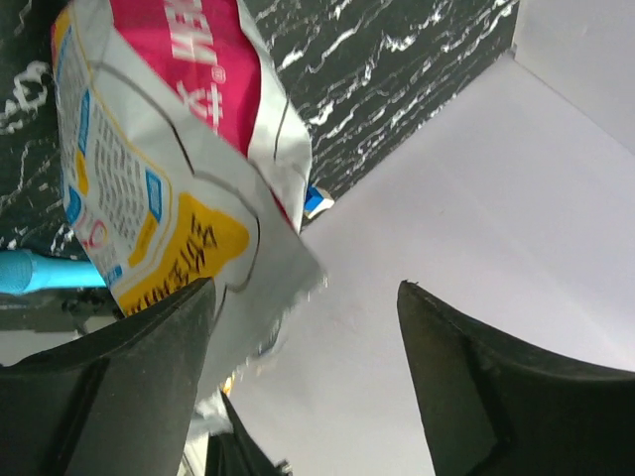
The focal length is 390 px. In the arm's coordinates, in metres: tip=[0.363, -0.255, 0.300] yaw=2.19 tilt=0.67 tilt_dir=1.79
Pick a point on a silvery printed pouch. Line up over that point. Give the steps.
Silvery printed pouch: pixel (184, 138)
Spot straight below the gripper: (279, 254)
Gap right in the picture ≈ -0.004 m
Gap up in the picture ≈ 0.004 m
Picture right, in the arm's axes = (cos(yaw), sin(yaw)) = (cos(2.19), sin(2.19)) = (-0.580, 0.814)
Picture up, in the arm's axes = (-sin(yaw), cos(yaw)) = (-0.814, -0.580)
Move = gap right × picture right + gap up × picture up = -0.004 × (-0.580, 0.814) + 0.004 × (-0.814, -0.580) = (-0.001, -0.006) m
Goal = tip + move = (0.363, -0.255) + (-0.001, -0.006) = (0.362, -0.261) m
Distance to move = √((-0.001)² + (-0.006)²) = 0.006 m
Lined up to begin with (within 0.02 m)? 0.006 < 0.02, so yes
